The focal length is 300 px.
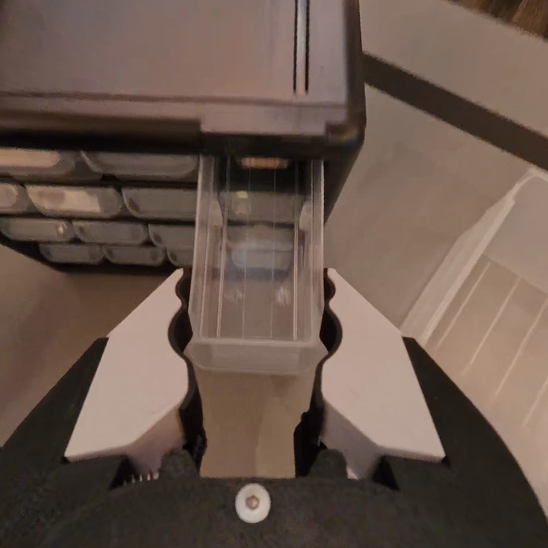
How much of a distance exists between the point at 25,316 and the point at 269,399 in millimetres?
277

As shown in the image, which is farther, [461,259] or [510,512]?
[461,259]

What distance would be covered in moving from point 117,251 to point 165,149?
16.7 centimetres

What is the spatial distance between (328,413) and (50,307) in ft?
1.150

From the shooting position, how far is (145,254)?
26.5cm

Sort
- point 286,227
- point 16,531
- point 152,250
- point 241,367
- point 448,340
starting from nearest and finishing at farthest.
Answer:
point 16,531 → point 241,367 → point 286,227 → point 152,250 → point 448,340

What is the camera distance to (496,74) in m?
0.427

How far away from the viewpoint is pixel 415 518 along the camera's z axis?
0.046 metres

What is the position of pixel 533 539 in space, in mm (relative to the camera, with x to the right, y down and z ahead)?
(43, 44, 48)

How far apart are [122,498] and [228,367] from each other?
0.088 metres

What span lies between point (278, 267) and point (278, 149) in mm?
55

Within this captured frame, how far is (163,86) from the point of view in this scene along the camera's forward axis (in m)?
0.127

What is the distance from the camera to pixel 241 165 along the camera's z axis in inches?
6.30

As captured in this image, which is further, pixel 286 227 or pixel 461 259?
pixel 461 259

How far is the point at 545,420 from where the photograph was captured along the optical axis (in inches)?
11.67

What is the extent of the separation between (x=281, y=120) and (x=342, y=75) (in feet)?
0.110

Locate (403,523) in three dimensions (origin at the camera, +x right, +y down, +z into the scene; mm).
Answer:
(20, 40, 45)

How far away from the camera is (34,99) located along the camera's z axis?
0.400 feet

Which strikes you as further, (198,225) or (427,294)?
(427,294)

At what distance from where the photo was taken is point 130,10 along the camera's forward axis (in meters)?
0.138

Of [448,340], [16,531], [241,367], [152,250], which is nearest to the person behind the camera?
[16,531]

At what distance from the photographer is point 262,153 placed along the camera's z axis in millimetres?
130

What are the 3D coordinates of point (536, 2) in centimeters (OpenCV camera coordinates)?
(111.3, -115.1, 144.7)
